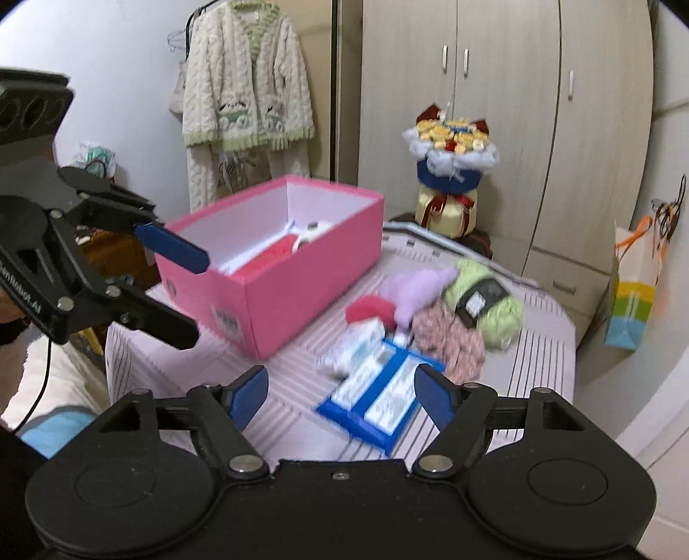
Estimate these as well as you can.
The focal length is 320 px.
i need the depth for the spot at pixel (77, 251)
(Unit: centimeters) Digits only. 11.1
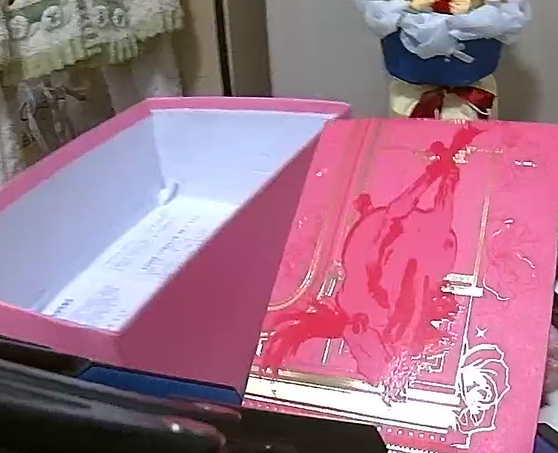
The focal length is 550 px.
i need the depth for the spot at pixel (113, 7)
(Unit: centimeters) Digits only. 115.6
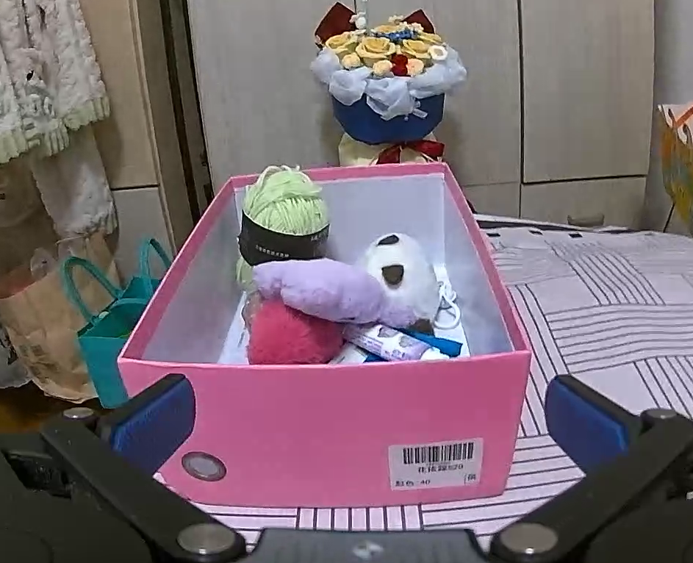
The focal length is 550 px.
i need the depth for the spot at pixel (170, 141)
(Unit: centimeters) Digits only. 132.2
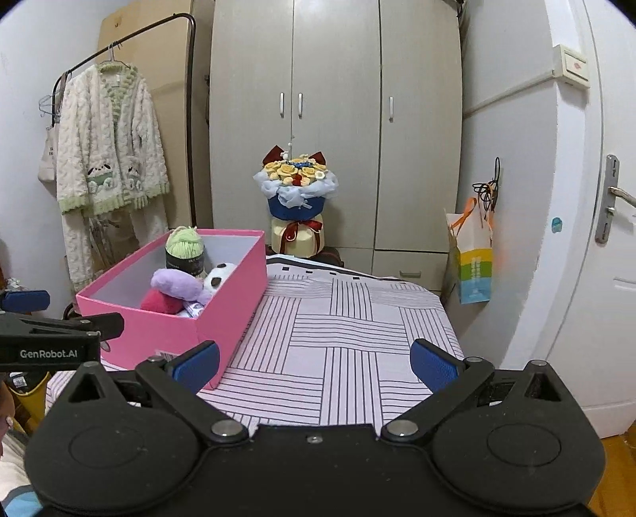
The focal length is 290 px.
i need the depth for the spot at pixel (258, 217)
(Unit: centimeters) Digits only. 121.8
